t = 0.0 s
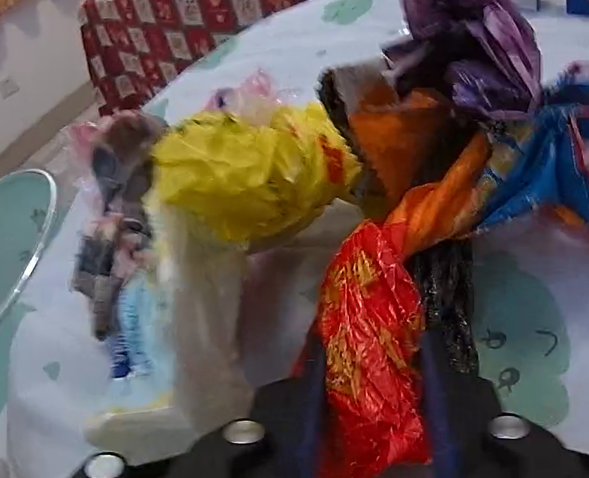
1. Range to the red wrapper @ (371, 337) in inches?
About 4.1 inches.
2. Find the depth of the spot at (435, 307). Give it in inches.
About 5.1 inches.
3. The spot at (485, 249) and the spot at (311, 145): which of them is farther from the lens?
The spot at (485, 249).
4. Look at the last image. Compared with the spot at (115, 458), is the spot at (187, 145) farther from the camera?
Yes.
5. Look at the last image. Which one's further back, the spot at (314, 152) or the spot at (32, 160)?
The spot at (32, 160).
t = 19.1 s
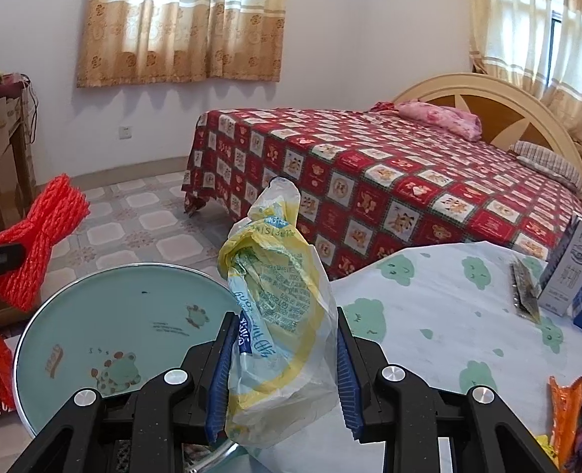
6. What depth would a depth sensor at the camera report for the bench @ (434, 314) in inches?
About 10.6 inches.
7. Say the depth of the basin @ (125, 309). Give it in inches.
About 11.7 inches.
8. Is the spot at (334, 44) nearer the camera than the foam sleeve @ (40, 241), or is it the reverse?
The foam sleeve @ (40, 241).
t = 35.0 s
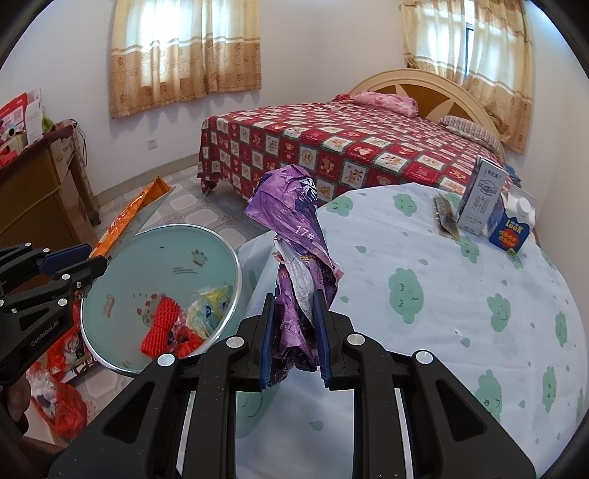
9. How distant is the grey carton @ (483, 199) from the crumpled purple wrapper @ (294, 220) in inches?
About 13.6 inches.
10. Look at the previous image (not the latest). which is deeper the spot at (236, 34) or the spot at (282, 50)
The spot at (282, 50).
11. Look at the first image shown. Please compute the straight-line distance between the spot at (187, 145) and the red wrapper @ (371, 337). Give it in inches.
About 2.5 inches.
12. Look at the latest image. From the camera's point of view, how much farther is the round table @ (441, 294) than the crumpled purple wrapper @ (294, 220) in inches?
About 3.0 inches.
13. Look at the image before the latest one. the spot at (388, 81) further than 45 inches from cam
Yes.
